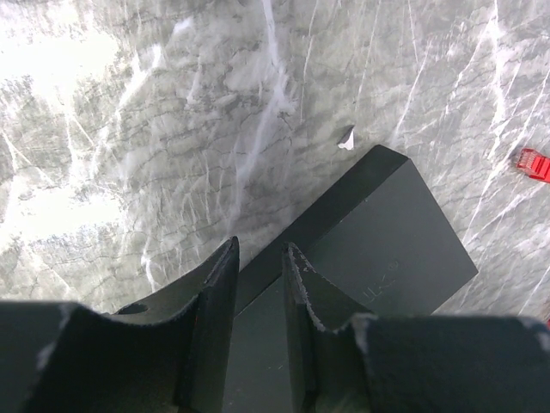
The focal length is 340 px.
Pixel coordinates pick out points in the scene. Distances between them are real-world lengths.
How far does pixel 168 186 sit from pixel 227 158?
0.093ft

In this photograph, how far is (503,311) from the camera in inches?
10.55

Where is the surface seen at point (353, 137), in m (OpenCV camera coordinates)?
(0.039, -0.035, 0.164)

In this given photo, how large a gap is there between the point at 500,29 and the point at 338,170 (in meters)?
0.104

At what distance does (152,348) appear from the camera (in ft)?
0.158

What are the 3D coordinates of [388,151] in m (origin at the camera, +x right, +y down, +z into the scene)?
(0.055, -0.028, 0.161)

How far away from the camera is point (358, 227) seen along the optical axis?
0.512 feet

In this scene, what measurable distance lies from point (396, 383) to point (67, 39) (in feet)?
0.459

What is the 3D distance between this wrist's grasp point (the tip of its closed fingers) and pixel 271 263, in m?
0.018

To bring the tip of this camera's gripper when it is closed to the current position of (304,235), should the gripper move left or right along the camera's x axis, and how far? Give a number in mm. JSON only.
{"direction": "right", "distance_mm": 21}

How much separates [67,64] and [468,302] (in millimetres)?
282

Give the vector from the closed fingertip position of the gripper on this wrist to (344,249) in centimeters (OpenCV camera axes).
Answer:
(3.9, 0.1, 0.9)

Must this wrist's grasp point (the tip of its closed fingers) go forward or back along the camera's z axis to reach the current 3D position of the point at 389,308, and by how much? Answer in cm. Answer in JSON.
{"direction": "forward", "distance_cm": 3.2}

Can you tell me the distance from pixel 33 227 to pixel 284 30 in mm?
131

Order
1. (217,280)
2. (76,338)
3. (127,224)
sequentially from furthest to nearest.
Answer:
1. (127,224)
2. (217,280)
3. (76,338)

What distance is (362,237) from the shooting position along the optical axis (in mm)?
158

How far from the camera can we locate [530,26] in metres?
0.167

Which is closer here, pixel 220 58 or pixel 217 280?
pixel 217 280

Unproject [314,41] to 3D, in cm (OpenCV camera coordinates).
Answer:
(1.7, -7.0, 13.9)

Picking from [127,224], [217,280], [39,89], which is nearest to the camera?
[217,280]

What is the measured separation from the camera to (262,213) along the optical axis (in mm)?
166

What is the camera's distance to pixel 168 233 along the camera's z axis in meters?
0.156

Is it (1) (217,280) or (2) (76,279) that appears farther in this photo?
(2) (76,279)

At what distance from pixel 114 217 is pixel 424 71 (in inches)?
6.23

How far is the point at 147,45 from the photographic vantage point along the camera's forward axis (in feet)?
0.402

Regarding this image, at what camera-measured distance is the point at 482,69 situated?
6.65 inches

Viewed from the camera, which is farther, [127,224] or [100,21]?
[127,224]
